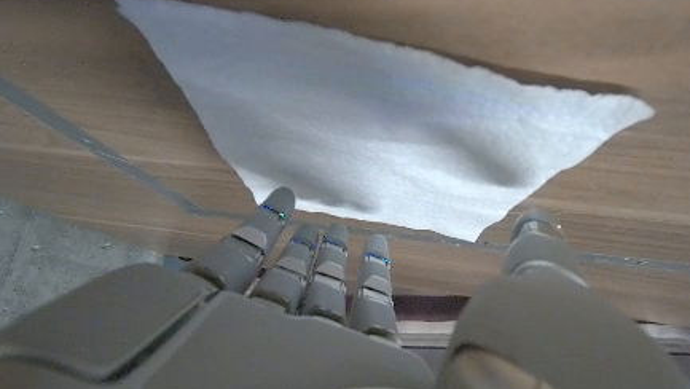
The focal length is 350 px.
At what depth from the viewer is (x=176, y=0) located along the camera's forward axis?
4.33 inches

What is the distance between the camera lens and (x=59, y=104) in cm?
18.3

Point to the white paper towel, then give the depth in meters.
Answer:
(383,126), 0.137 meters

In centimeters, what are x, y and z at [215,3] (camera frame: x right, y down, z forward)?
(-3.4, -4.7, 10.8)

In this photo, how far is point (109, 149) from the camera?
22.1 centimetres

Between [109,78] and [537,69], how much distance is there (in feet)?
0.512

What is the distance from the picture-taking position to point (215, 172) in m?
0.222

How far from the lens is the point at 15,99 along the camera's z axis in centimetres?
18.8

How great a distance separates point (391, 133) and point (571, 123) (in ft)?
0.206

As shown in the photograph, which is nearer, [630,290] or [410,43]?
[410,43]

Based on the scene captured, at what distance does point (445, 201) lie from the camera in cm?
18.9

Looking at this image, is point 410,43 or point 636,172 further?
point 636,172

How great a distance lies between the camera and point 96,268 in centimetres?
50.8

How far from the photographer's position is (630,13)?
0.080 m

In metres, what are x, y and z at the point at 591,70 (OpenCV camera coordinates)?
(0.069, -0.032, 0.096)

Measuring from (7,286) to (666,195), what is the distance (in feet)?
1.882

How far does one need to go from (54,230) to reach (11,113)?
311mm

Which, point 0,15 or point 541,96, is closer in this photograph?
point 541,96
